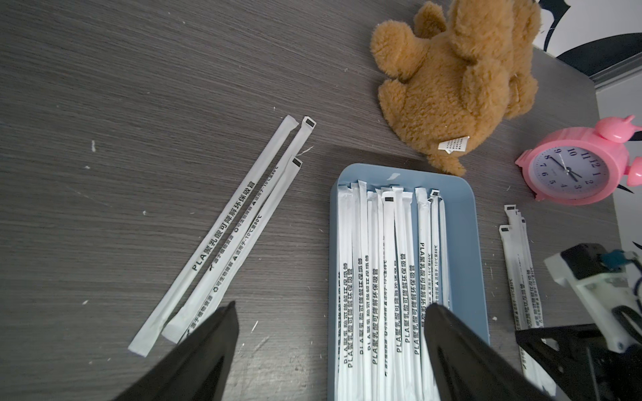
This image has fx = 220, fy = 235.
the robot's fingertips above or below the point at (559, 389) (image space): above
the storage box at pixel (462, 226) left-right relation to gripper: right
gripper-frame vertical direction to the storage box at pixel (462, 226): down
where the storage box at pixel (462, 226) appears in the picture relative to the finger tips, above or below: above
